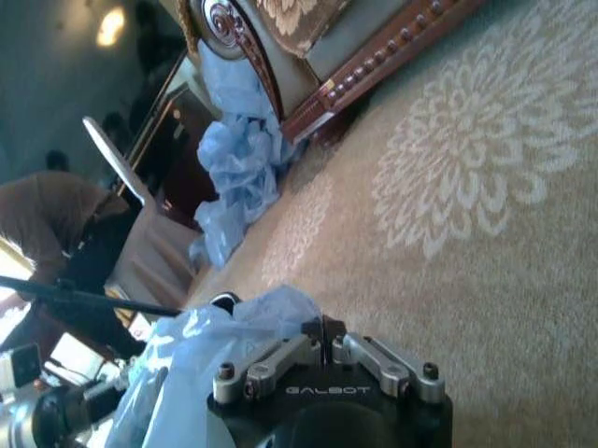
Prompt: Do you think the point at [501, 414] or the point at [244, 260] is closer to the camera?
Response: the point at [501, 414]

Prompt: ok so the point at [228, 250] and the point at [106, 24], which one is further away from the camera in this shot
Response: the point at [106, 24]

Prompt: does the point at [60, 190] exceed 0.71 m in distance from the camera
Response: yes

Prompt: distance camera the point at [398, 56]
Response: 0.73 m

